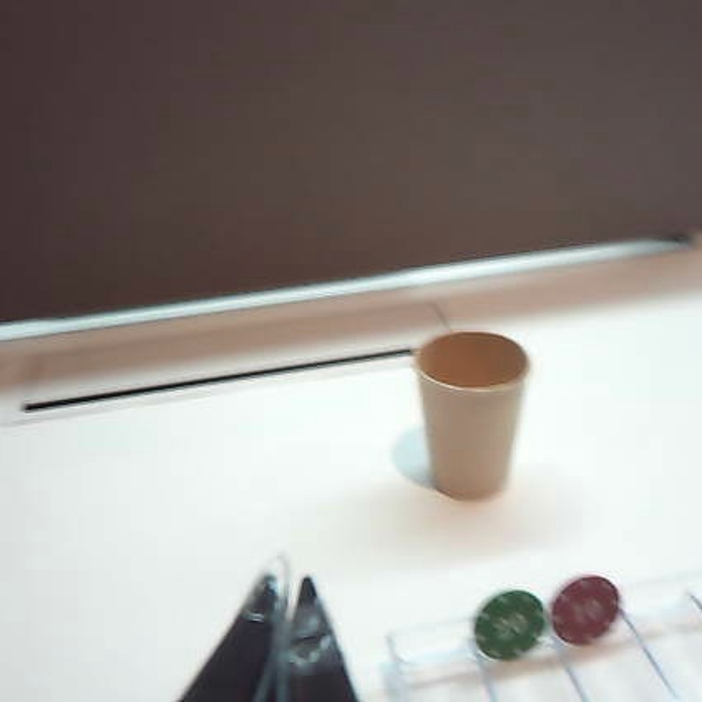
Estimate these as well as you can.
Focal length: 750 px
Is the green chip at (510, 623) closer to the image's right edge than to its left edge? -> yes
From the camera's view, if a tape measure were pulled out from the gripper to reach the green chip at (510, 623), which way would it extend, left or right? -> right
